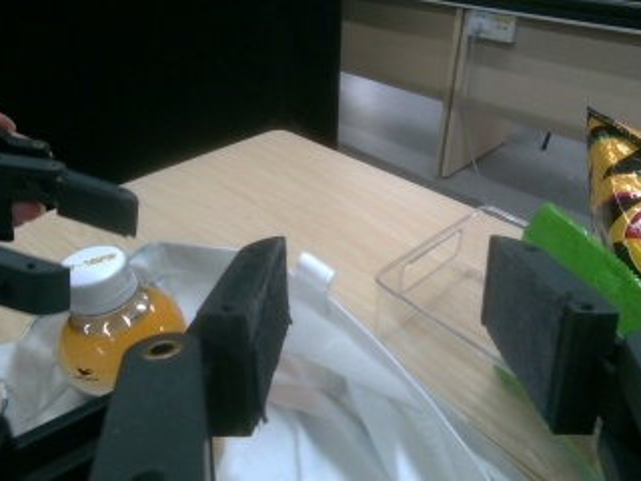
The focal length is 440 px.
Kindly provide the distance between pixel (x=273, y=23) and pixel (x=111, y=243). Give it in inches. 46.1 inches
Estimate how far from the lens pixel (x=111, y=243) is. Give it in inches. 19.5 inches
Ranking pixel (x=547, y=29) and pixel (x=567, y=239) by distance from the camera, which comes out farther? Pixel (x=547, y=29)
closer to camera: pixel (x=273, y=23) or pixel (x=467, y=441)? Pixel (x=467, y=441)
How far away does pixel (x=269, y=207) sit from the point where this was shot? Give it in inches. 21.5 inches
Depth to pixel (x=553, y=273), please. Give it in inches. 3.1 inches
